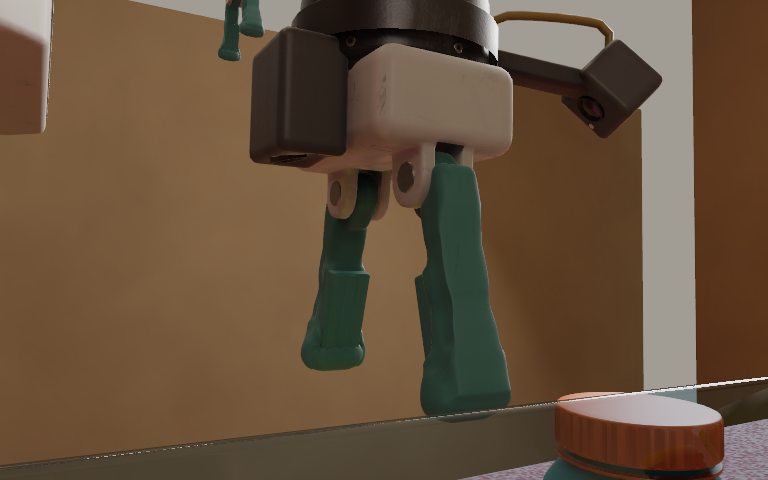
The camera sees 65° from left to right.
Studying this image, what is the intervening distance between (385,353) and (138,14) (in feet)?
4.436

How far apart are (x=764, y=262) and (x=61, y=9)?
250.6 cm

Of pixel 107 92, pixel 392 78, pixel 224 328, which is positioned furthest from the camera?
pixel 224 328

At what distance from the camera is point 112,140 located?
5.759 feet

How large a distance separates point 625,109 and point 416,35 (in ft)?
0.276

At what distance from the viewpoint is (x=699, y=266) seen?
2502mm

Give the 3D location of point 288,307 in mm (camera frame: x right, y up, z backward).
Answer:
(-314, -222, -2001)

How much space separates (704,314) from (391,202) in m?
1.376

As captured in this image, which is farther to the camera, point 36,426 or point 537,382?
point 537,382

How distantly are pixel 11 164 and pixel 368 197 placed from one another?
5.691 ft

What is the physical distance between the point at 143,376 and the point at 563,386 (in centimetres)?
169.9

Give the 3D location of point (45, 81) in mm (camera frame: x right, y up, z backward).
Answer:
(-291, 136, -523)

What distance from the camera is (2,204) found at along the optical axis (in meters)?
1.617

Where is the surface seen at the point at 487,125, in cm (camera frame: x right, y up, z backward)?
(3.0, 3.4, -17.9)

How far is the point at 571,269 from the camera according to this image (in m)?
2.647

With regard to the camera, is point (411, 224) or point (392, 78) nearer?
point (392, 78)

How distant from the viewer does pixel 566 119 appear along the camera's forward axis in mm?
2665

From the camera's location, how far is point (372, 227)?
7.110ft

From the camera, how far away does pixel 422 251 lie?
2.268 m

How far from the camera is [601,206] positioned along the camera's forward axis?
275.4 centimetres

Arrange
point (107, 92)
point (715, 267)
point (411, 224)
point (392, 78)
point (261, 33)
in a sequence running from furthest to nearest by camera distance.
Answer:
1. point (715, 267)
2. point (411, 224)
3. point (107, 92)
4. point (261, 33)
5. point (392, 78)

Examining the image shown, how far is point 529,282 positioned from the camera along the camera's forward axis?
2524 millimetres
